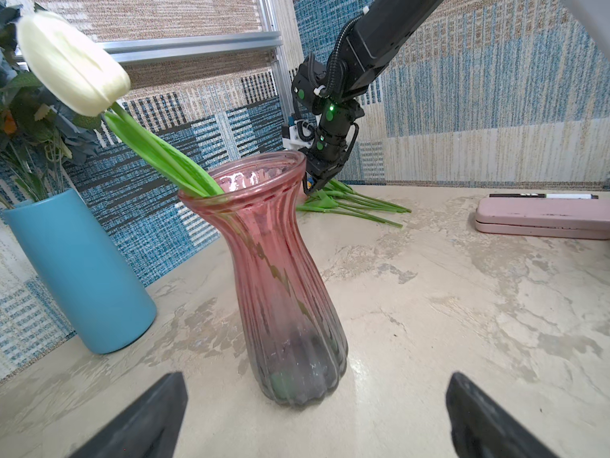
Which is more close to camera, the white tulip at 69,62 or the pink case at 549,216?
The nearer one is the white tulip.
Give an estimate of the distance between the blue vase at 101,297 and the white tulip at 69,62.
Around 13.0 inches, point to point.
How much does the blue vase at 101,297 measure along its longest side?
Best guess, 8.2 inches.
